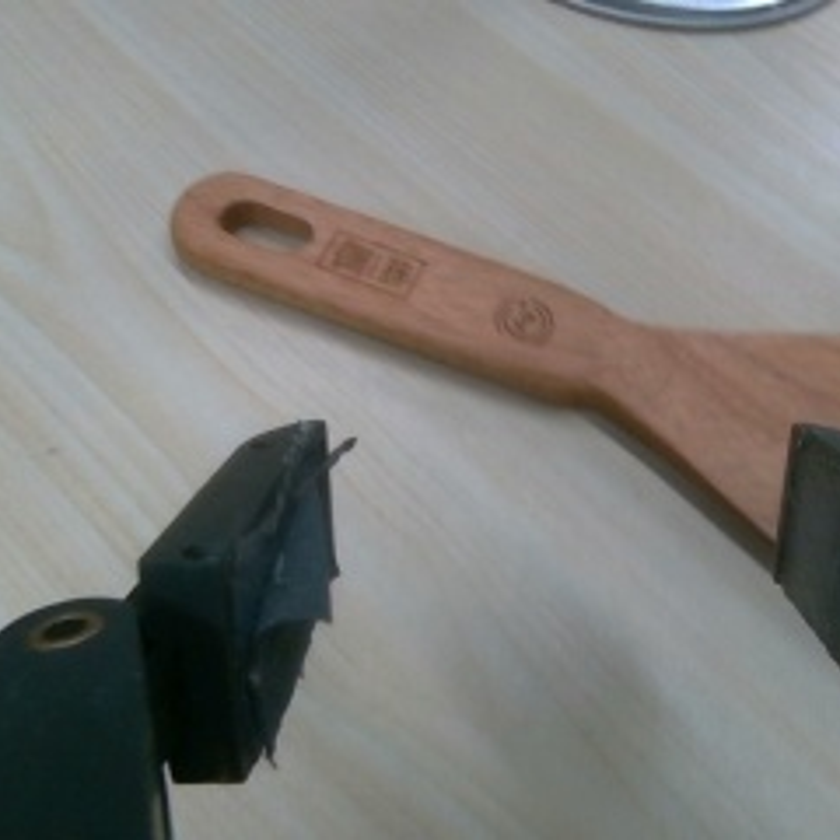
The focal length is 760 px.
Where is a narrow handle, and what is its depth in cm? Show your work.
Position in the image: (344, 267)
Opposite edges: (175, 207), (607, 361)
Apparent span = √((607 − 175)² + (361 − 207)²) = 459 px
True span ≈ 9.7 cm
Depth = focal length × true span ÷ apparent span = 760 × 9.7 ÷ 459 = 16.1 cm
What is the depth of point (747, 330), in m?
0.174
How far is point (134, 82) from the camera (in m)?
0.187
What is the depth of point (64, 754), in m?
0.050
